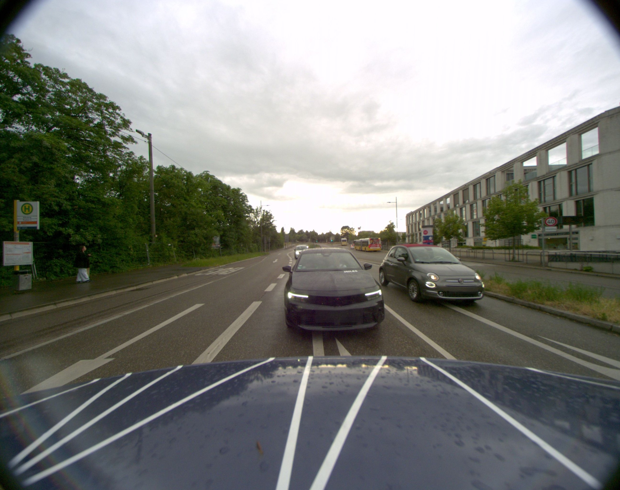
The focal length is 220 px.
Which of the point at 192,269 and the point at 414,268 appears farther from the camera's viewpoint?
the point at 192,269

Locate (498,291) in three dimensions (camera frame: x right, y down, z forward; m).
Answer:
(5.93, 1.40, 6.91)

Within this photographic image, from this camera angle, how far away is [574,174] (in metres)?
27.1

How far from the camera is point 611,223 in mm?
23418

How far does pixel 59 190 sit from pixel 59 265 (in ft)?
12.7

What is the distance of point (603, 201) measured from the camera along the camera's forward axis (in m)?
23.8

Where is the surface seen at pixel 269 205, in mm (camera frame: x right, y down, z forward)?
(-8137, -8082, 42143)

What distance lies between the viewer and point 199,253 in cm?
2522

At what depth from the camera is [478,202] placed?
45640 millimetres

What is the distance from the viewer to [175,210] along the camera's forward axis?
2357 cm

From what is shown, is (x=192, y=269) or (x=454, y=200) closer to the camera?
(x=192, y=269)

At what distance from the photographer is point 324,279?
4.36 m

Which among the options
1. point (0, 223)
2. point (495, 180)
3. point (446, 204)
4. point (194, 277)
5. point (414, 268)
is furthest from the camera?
point (446, 204)

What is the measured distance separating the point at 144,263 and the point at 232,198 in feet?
69.4

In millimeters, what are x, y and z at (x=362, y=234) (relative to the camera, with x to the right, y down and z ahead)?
(16983, -4153, 71471)

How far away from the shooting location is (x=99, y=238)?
13.0 meters

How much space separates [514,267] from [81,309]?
2310 centimetres

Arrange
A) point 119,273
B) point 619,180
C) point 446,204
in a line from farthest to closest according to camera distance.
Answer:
point 446,204
point 619,180
point 119,273

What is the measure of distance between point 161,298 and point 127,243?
37.8ft

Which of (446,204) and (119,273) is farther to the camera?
(446,204)

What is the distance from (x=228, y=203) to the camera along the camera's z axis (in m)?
36.1

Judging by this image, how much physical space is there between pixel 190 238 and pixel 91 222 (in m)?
10.1

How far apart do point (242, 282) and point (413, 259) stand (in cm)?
768
